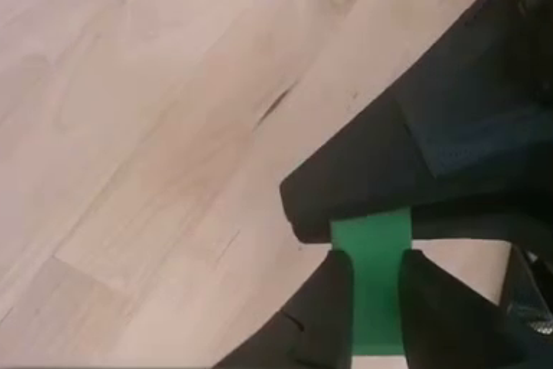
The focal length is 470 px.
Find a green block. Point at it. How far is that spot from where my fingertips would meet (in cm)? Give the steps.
Where the fingertips would meet: at (365, 274), depth ≈ 10.9 cm
Green block: at (370, 237), depth ≈ 10.6 cm
Forward = object depth - fingertip depth = 10.6 - 10.9 = -0.3 cm
Right of the fingertips ≈ 0.1 cm
Down from the fingertips ≈ -0.9 cm
Straight-line distance = √(forward² + right² + down²) = √((-0.3)² + 0.1² + (-0.9)²) = 1.0 cm
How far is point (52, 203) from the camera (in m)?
0.20
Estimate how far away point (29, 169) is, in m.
0.19
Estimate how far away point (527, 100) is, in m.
0.10
